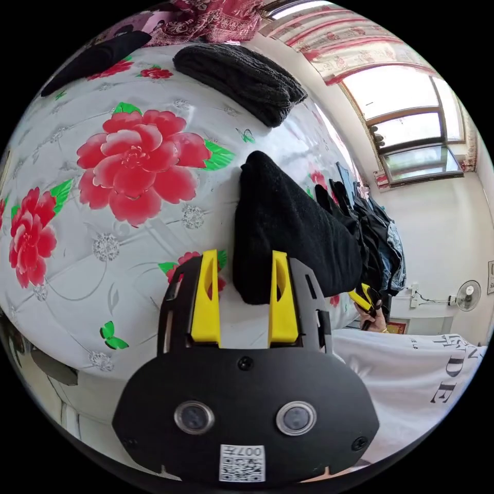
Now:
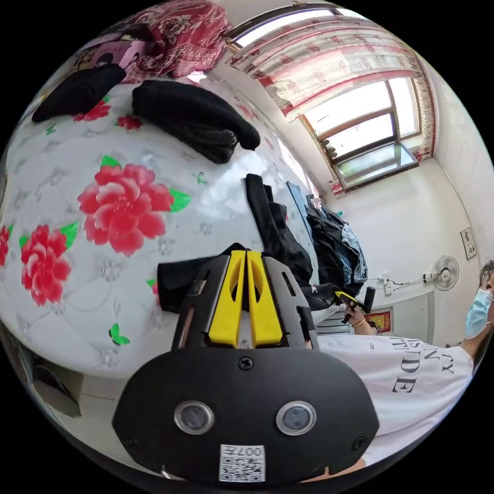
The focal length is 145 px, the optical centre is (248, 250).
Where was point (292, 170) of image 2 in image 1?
[340, 152]
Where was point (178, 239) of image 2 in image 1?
[213, 207]
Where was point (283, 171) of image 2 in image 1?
[332, 150]
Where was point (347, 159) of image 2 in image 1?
[394, 151]
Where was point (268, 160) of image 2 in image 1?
[318, 136]
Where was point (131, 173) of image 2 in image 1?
[153, 119]
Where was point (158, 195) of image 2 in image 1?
[189, 146]
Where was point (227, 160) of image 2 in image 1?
[279, 124]
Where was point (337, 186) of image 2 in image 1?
[382, 178]
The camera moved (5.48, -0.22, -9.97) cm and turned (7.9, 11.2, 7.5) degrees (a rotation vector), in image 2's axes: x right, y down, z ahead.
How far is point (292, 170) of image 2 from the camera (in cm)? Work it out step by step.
In image 1: (340, 152)
Lens distortion: too large to triangulate
Estimated depth: about 136.8 cm
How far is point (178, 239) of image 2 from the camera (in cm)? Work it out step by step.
In image 1: (213, 207)
Lens distortion: small
Corrected for the turn = (213, 207) rotated by (-7.9, -11.2, -7.5) degrees = (178, 233)
Shift in y = 233 - 239 = -6 px, too small to triangulate
Estimated depth: about 32.1 cm
